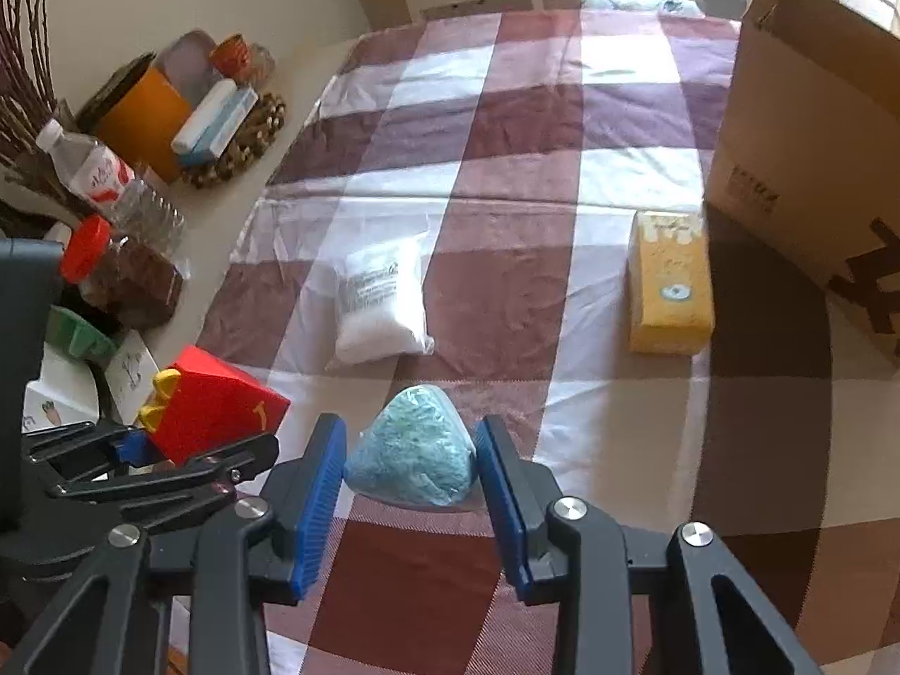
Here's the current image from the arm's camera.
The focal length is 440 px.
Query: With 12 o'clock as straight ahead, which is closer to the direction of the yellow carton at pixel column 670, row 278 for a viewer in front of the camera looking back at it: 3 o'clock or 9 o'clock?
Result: 9 o'clock
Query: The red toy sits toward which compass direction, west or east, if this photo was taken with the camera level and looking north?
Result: west
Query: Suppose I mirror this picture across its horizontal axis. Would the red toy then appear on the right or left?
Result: left
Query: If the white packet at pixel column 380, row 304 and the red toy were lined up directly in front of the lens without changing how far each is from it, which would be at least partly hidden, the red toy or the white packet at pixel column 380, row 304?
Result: the white packet
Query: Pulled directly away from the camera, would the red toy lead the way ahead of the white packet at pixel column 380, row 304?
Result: no
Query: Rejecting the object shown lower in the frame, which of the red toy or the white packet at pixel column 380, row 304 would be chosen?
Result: the white packet
